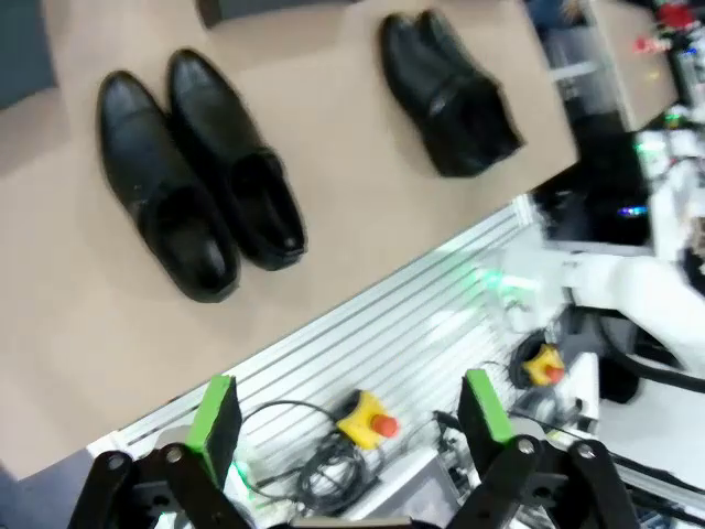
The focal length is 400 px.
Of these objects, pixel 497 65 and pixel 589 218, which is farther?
pixel 589 218

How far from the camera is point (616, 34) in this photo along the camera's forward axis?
1.212 metres

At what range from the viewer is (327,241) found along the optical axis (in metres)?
0.508

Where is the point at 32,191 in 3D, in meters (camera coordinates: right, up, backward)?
(-0.346, 0.086, -0.328)

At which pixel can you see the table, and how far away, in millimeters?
(66,332), 358 millimeters

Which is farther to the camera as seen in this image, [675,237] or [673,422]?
[673,422]

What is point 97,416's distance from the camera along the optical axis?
0.377 metres

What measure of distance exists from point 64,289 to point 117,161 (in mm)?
152

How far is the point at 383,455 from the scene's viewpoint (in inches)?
29.55

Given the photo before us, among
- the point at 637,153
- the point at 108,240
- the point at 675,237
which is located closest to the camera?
the point at 108,240

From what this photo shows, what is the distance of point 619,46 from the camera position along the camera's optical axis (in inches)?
48.05

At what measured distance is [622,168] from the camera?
4.654 ft

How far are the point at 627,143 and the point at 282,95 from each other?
1546 millimetres

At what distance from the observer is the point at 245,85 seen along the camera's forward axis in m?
0.440

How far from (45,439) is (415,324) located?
0.652 metres

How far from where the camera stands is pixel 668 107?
1.534 m

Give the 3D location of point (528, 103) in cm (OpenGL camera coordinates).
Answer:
(35.7, 33.9, -70.8)

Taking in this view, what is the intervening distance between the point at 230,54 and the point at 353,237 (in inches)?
11.25
